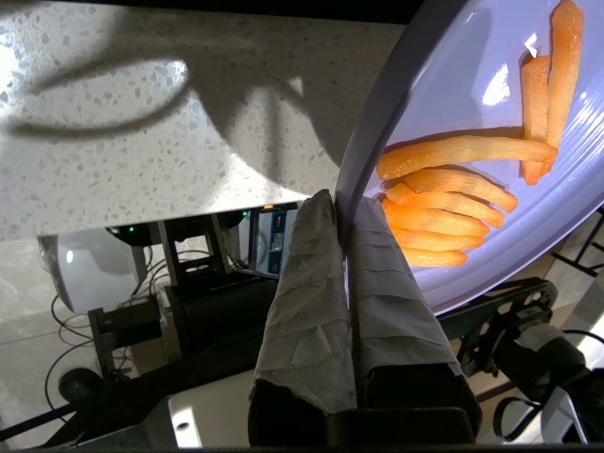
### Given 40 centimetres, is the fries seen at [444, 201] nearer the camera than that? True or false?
True

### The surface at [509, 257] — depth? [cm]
22.6 centimetres

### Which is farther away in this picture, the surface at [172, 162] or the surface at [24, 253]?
The surface at [24, 253]

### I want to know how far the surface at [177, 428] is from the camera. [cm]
36.5 centimetres

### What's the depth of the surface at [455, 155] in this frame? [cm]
15.9 centimetres

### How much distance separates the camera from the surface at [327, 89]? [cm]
21.3 centimetres

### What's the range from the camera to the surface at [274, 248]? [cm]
100.5 centimetres

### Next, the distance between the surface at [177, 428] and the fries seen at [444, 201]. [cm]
32.3 centimetres

